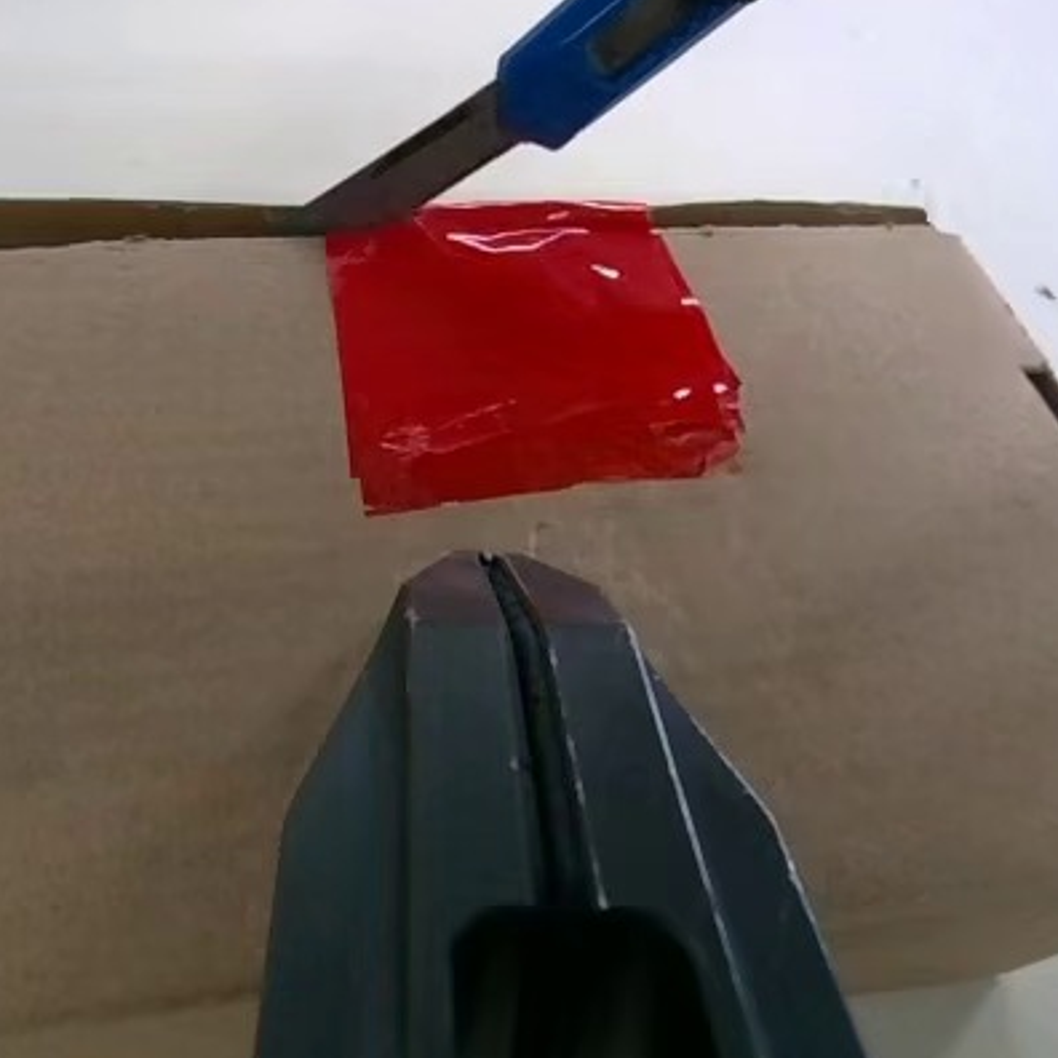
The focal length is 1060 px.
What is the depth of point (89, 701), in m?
0.096
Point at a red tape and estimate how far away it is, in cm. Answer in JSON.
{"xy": [527, 345], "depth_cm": 12.8}
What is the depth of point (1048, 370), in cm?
13.6
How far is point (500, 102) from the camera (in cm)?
13.3
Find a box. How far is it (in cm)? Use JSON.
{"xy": [105, 575], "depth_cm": 10.4}
